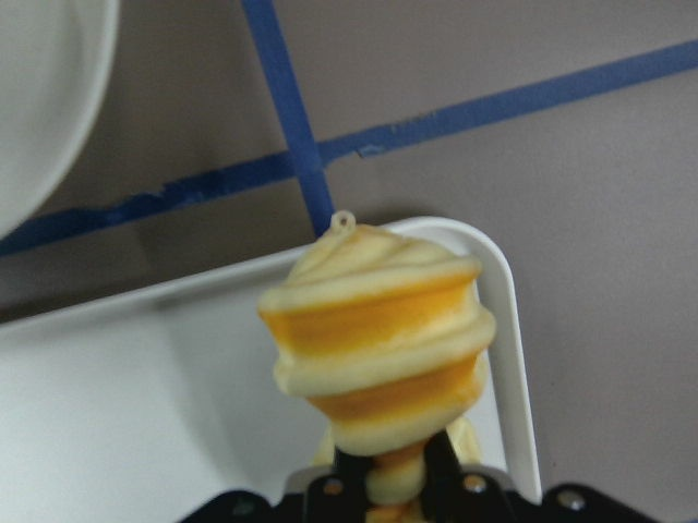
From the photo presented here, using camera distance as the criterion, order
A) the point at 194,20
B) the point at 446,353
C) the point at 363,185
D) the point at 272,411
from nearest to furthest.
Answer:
1. the point at 446,353
2. the point at 194,20
3. the point at 363,185
4. the point at 272,411

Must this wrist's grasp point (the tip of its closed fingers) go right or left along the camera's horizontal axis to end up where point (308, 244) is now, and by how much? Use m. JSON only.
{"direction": "left", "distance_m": 0.028}

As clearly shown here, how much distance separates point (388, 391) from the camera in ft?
0.382

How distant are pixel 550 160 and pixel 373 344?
0.389ft

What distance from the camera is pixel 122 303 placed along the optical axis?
0.629ft

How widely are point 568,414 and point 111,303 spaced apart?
0.658 ft

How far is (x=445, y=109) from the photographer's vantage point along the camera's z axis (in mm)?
183

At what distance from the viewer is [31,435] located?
20.8cm

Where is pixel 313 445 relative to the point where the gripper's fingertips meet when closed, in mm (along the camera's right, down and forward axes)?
(-28, 23, 62)

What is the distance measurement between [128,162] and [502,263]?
139 mm

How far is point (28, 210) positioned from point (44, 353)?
2.82 inches

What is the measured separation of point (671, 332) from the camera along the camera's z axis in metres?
0.222

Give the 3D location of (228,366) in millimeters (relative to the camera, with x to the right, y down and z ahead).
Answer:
(-50, 43, 205)

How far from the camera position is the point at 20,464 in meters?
0.212

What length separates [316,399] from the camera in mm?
118

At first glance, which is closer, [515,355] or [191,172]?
[191,172]

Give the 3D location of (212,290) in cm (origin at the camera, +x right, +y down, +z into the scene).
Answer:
(-5.3, 1.1, 19.4)

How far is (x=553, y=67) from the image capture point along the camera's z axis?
7.13 inches

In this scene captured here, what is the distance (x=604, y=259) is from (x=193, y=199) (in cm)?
16.4

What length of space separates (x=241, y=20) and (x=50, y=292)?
0.121 metres

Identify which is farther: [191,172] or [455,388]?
[191,172]

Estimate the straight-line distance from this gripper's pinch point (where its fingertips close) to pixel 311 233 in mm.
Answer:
80

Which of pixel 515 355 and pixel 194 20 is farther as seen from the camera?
pixel 515 355

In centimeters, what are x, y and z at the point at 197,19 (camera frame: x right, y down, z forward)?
(-5.0, -7.9, 16.5)

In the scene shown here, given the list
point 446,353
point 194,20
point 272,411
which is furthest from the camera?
point 272,411

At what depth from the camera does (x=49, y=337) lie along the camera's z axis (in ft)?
0.638

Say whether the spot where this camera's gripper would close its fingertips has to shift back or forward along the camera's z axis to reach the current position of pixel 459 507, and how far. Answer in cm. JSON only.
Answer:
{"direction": "back", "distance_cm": 5.4}
